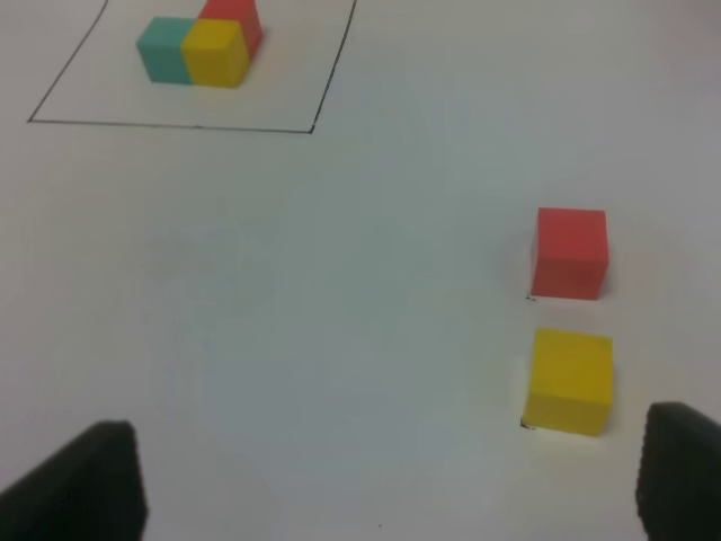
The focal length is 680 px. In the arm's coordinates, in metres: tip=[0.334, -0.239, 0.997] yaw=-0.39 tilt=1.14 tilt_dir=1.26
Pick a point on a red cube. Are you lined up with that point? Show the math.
Red cube: at (570, 253)
Going straight down, the gripper lands: below the image
Offset right in the image ≈ 0.100 m
Offset up in the image ≈ 0.220 m
Image right, in the arm's axes = (cos(yaw), sin(yaw)) = (cos(-0.39), sin(-0.39)) = (0.925, -0.380)
Image up, in the arm's axes = (-sin(yaw), cos(yaw)) = (0.380, 0.925)
Move = offset right × image right + offset up × image up = 0.100 × (0.925, -0.380) + 0.220 × (0.380, 0.925) = (0.176, 0.166) m
New position = tip + move = (0.334, -0.239) + (0.176, 0.166) = (0.510, -0.073) m
Distance to move = √(0.176² + 0.166²) = 0.242 m
Lined up (within 0.02 m)? 0.242 ≥ 0.02, so no
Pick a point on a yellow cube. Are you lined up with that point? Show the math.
Yellow cube: at (570, 381)
Going straight down, the gripper lands: below the image
Offset right in the image ≈ 0.083 m
Offset up in the image ≈ 0.136 m
Image right, in the arm's axes = (cos(yaw), sin(yaw)) = (cos(-0.39), sin(-0.39)) = (0.925, -0.380)
Image up, in the arm's axes = (-sin(yaw), cos(yaw)) = (0.380, 0.925)
Move = offset right × image right + offset up × image up = 0.083 × (0.925, -0.380) + 0.136 × (0.380, 0.925) = (0.128, 0.094) m
New position = tip + move = (0.334, -0.239) + (0.128, 0.094) = (0.462, -0.145) m
Distance to move = √(0.128² + 0.094²) = 0.159 m
Lined up (within 0.02 m)? 0.159 ≥ 0.02, so no
